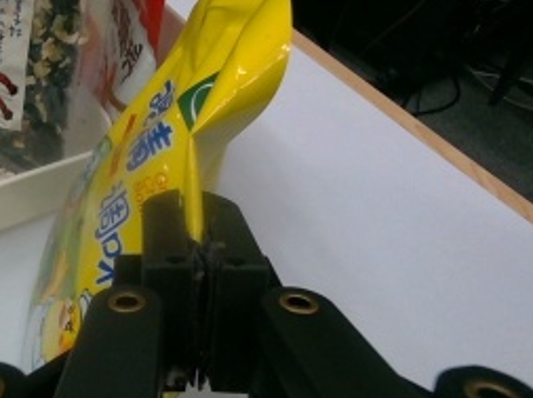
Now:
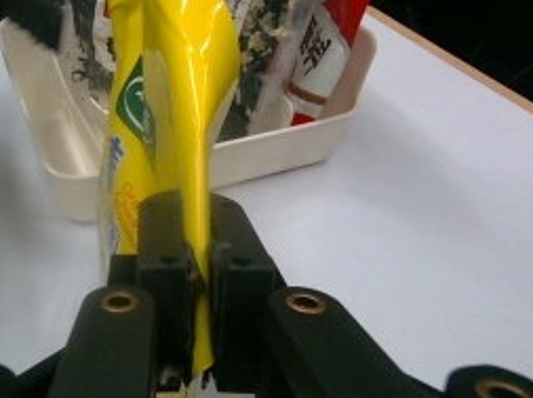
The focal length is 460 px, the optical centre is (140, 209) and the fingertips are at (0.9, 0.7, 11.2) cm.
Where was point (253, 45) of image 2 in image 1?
[48, 54]
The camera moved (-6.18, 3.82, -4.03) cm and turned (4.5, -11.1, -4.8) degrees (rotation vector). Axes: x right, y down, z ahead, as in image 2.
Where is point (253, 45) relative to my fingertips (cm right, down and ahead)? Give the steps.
Match in image 1: (48, 54)
Lens distortion: small
With the camera's turn undone = (48, 54) rotated by (-4.5, 11.1, 4.8) degrees = (151, 92)
Shift in x = 151 − 253 = -102 px
Pixels from centre = 151 − 140 = 11 px
Depth = (focal length × move right − pixels from centre × move ahead) / shift = (460 × (-6.18) − 11 × (-4.03)) / (-102) = (-2842.8 − (-44.33)) / (-102) = -2798.47 / (-102) = 27.4 cm
Right of the camera = (x − centre x) × depth / focal length = (253 − 140) × 27.4 / 460 = 6.7 cm
Down from the camera = (y − centre y) × depth / focal length = (45 − 209) × 27.4 / 460 = -9.8 cm
From the fingertips = (right, down, depth) − fingertips = (6.7, -9.8, 27.4) − (0.9, 0.7, 11.2) = (5.8, -10.5, 16.2) cm
If I closed now, would that point be between the fingertips? no
